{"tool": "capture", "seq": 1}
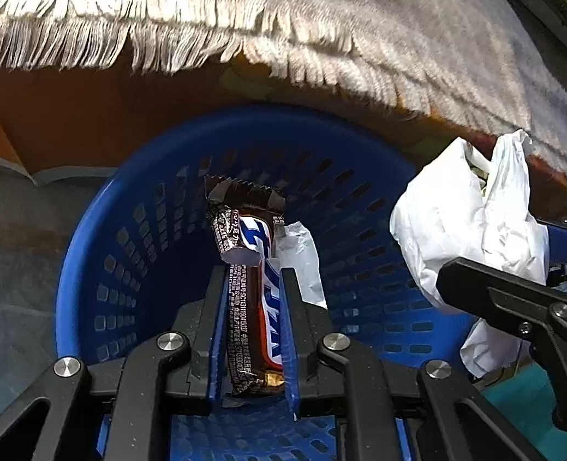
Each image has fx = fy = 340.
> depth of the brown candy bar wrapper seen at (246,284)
11.4 centimeters
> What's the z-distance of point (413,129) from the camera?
18.4 centimeters
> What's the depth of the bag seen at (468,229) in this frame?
11.1 centimeters
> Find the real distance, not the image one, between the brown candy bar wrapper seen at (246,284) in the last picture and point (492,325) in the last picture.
8.8 centimeters
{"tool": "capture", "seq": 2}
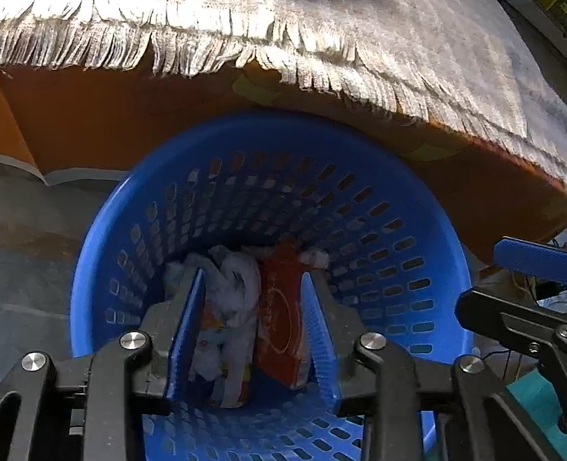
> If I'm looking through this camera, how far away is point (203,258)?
37.5 centimeters
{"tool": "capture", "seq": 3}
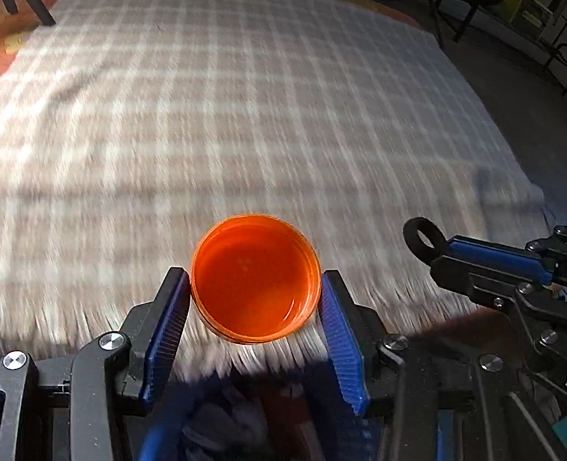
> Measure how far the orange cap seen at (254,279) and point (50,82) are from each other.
28.0 centimeters
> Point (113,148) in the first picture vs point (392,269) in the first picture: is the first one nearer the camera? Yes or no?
yes
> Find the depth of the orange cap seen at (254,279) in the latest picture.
13.2 centimeters
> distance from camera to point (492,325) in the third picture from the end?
9.7 centimeters
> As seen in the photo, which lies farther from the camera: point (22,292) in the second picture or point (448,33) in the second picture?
point (22,292) in the second picture
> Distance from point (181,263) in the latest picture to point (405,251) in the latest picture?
17.5 centimeters
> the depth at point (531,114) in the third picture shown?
137.0 centimeters
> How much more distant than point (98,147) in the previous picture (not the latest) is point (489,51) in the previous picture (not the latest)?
3.9 centimeters
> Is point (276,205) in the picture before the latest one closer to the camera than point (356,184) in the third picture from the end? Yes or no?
no
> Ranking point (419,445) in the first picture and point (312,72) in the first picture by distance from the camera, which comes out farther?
point (312,72) in the first picture
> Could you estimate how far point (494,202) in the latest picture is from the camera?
33.8 centimeters
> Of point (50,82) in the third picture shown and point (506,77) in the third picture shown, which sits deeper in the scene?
point (506,77) in the third picture shown
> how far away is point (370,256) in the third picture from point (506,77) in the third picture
198.9 centimeters
